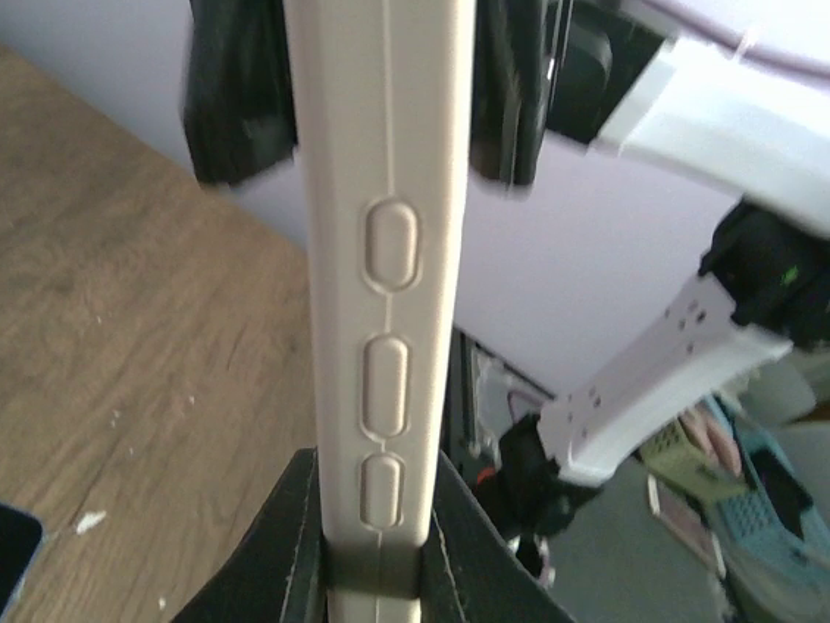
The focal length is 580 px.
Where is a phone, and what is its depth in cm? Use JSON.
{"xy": [669, 506], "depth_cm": 87.4}
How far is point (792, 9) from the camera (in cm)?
56.3
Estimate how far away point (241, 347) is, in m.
0.551
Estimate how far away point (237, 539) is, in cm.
42.2
